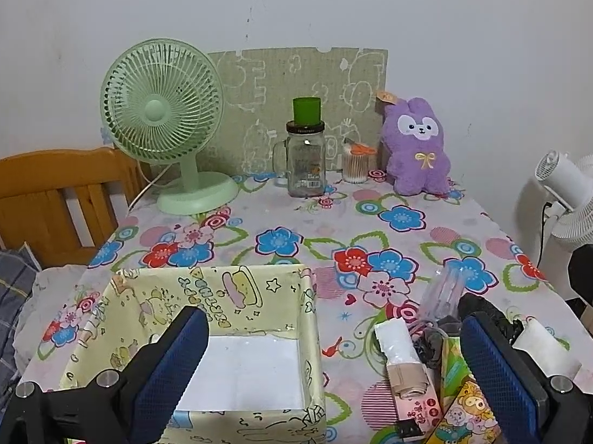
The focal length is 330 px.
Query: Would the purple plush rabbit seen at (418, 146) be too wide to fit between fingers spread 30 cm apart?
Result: No
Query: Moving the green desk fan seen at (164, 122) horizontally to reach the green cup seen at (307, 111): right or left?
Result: Right
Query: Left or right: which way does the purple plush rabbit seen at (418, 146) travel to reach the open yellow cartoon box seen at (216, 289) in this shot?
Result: Left
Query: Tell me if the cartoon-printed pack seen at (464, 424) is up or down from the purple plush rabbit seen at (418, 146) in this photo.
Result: Down
